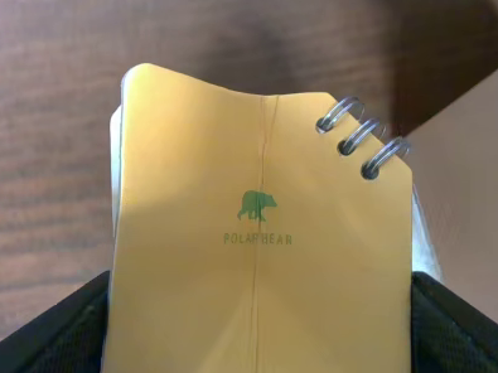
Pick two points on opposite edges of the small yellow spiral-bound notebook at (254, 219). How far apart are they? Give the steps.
Actual span ~ 6.1 cm
Edges: (115, 219), (410, 221)
Span in the image = sqrt((410 - 115)**2 + (221 - 219)**2) = 295 px
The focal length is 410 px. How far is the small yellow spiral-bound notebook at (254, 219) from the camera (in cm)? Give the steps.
Depth = focal length * actual span / span in the image = 410 * 6.1 / 295 = 8.5 cm
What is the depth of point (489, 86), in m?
0.195
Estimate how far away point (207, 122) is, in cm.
8.8
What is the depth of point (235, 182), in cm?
8.6
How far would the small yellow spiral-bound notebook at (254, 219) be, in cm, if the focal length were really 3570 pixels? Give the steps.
Depth = focal length * actual span / span in the image = 3570 * 6.1 / 295 = 73.8 cm
